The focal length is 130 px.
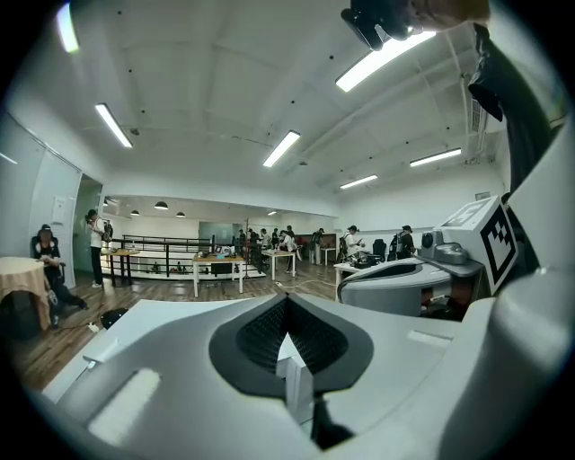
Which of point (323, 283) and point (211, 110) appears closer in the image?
point (211, 110)

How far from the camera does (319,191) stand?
498.3 centimetres

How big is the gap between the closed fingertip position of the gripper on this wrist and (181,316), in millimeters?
325

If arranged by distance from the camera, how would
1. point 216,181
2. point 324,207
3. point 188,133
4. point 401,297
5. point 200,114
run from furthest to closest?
point 324,207
point 216,181
point 188,133
point 200,114
point 401,297

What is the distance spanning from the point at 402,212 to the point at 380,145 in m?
2.222

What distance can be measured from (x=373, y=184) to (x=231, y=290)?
534.7 centimetres

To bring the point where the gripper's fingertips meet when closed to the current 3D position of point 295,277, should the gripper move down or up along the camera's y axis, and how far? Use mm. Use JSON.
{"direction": "down", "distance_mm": 1364}

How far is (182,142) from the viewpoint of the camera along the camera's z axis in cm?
249.8

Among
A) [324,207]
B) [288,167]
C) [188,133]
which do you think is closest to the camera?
[188,133]

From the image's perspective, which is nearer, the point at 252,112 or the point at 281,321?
the point at 281,321

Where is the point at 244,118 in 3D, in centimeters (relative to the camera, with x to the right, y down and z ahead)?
(-83.6, -219.5, 221.7)

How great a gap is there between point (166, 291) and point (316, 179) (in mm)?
5202

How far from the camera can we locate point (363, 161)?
3.227m

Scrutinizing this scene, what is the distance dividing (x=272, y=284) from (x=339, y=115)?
154.11 inches

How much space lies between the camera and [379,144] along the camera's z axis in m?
2.487

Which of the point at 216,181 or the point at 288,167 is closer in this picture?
the point at 216,181

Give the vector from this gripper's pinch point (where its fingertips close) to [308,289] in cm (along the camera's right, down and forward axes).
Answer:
(48.0, 133.2, 270.3)

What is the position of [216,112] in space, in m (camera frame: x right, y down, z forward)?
(-1.353, -2.235, 1.987)

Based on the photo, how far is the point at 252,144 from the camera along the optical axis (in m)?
2.973

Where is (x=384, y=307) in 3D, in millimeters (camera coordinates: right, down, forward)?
(84, 69, 90)

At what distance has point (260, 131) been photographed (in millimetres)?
2605

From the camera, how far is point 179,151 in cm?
266.0

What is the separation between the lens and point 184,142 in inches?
98.89

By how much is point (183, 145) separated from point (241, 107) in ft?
6.043

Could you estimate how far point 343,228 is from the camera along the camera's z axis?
17.349ft

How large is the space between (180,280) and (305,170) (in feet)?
15.371

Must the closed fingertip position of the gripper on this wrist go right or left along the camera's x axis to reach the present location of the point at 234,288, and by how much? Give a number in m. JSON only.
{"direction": "left", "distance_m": 1.133}
